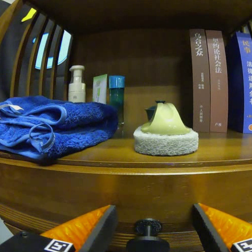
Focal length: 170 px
Input: the yellow cloth near (164,118) vs the pump bottle near (77,84), which is further away
Tell me briefly.
Output: The pump bottle is the farther one.
Input: What's the distance to the spot at pixel (68,69) from the camera position? Tell me briefly.
Output: About 19.0 in.
Input: How much farther from the camera is the blue-capped bottle near (116,90) than the brown wooden cabinet near (30,194)? Tell me briefly.
Output: It's 9.3 in farther away.
Input: How far from the camera would you say the spot at pixel (226,110) is? Tell me briefly.
Output: 11.4 in or so.
